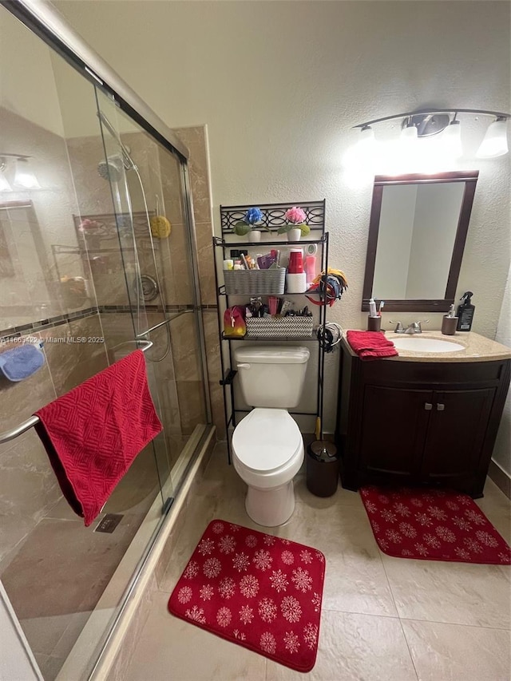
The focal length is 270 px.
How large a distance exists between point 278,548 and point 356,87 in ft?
7.60

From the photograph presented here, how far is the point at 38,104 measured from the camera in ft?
4.27

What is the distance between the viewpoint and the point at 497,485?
156 centimetres

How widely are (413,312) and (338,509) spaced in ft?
3.98

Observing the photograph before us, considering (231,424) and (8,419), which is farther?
(231,424)

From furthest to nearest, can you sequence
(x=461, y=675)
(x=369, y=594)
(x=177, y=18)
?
(x=177, y=18)
(x=369, y=594)
(x=461, y=675)

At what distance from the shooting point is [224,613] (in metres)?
1.04

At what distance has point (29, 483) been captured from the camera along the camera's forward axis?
1.30 metres

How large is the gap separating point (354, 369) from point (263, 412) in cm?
56

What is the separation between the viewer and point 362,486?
61.7 inches

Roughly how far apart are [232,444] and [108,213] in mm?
1350

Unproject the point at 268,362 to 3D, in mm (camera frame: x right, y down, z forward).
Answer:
(76, 124, 1549)

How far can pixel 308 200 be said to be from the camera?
1.52m

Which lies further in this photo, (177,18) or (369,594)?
(177,18)

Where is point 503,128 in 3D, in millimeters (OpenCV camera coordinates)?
(1192, -1017, 1292)

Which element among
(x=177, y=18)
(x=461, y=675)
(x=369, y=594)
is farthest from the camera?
(x=177, y=18)

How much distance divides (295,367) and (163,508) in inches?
38.6

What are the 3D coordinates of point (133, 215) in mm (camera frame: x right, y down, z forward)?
(-586, -600, 1294)

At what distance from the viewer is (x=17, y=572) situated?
114 centimetres

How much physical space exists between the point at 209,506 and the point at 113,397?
977mm

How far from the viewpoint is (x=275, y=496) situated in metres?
1.33

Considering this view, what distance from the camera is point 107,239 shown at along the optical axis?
1.45 meters

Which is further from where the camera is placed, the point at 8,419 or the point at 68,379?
the point at 68,379
